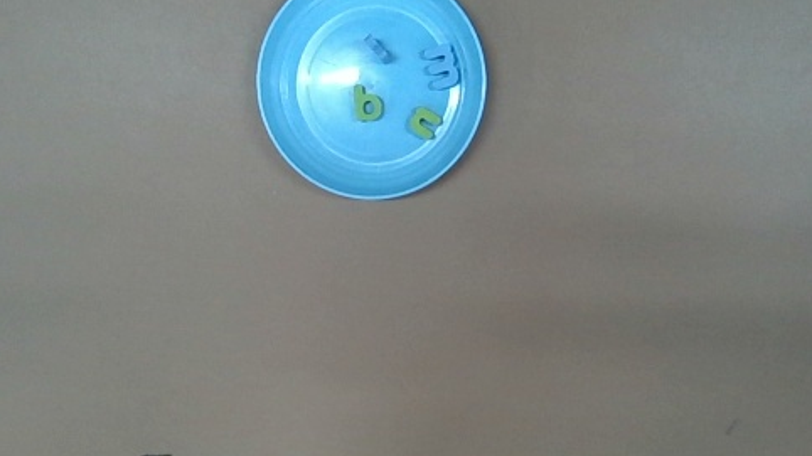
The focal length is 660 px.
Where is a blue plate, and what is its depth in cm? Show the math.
Pixel: (304, 133)
Endpoints: (256, 81), (487, 81)
Size in the image = 487 − 256 = 231 px
Physical size ≈ 20.0 cm
Depth = focal length × physical size ÷ size in the image = 660 × 20.0 ÷ 231 = 57.1 cm
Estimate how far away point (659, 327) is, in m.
0.622
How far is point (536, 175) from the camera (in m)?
0.599
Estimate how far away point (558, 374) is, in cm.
63.3
